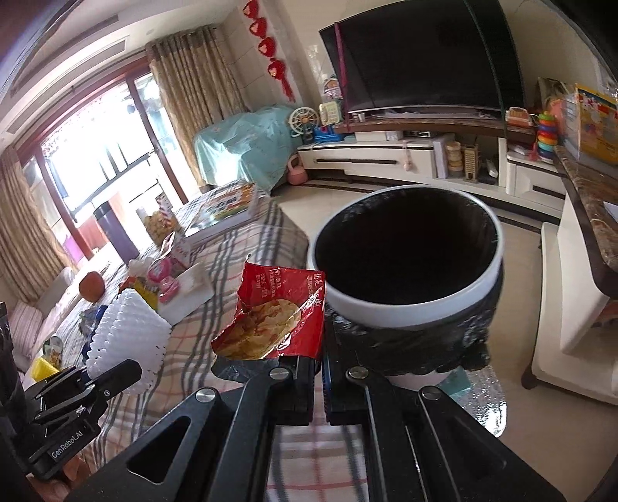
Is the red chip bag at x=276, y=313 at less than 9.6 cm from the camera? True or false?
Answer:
False.
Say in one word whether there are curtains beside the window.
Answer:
Yes
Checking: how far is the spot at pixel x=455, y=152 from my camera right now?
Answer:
96.9 cm.
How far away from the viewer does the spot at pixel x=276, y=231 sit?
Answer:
34.8 cm.
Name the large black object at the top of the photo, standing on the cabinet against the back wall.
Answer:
A television
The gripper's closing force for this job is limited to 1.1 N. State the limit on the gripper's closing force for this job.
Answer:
The gripper's closing force is limited to 1.1 N.
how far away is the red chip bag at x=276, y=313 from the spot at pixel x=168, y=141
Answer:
290.7 cm.
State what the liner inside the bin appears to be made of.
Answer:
Black plastic
